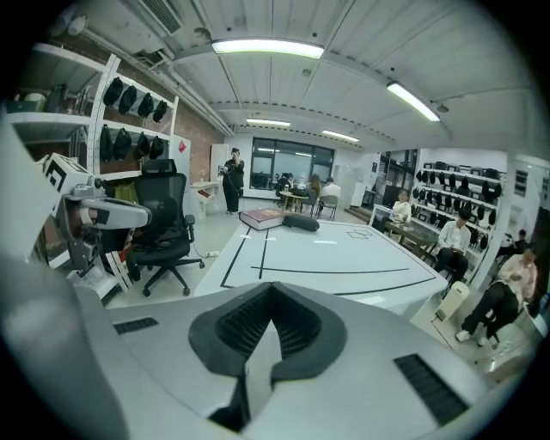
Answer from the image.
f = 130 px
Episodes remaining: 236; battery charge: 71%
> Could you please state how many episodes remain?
There are 236 episodes remaining.
> The book at (262, 218) or pixel (228, 235): which one is nearer the camera?
The book at (262, 218).
> Find the distance between pixel (291, 101) and pixel (221, 105).
Around 1.88 m.
> How far is it from the book at (262, 218) over to pixel (228, 235)?
Around 1.81 m.
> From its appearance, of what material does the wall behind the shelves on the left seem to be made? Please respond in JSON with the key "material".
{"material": "brick"}
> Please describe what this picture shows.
The picture is a wide, fisheye view over a gripper of an indoor workspace with a white table marked with dark lines, a black office chair, shelves hung with dark items, and several people in the background.
